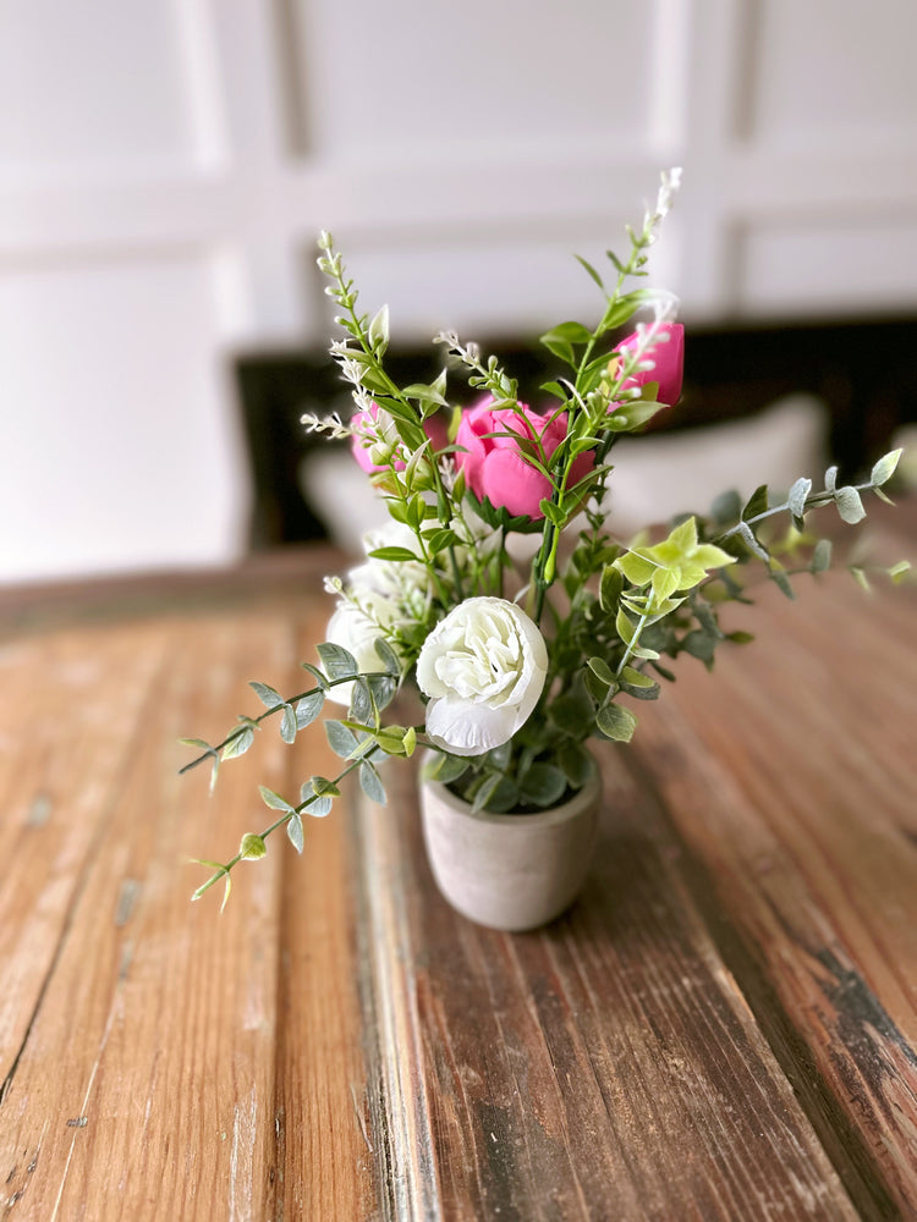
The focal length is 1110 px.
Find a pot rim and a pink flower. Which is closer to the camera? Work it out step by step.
Pot rim: pixel (522, 819), depth ≈ 50.2 cm
Pink flower: pixel (508, 458), depth ≈ 41.9 cm
Comparison: 41.9 < 50.2
Closer to the camera: pink flower
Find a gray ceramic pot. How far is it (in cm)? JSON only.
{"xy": [510, 856], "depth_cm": 50.8}
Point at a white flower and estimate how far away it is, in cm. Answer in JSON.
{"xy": [481, 675], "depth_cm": 42.1}
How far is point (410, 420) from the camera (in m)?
0.429
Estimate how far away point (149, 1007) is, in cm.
52.7
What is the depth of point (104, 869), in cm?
61.7
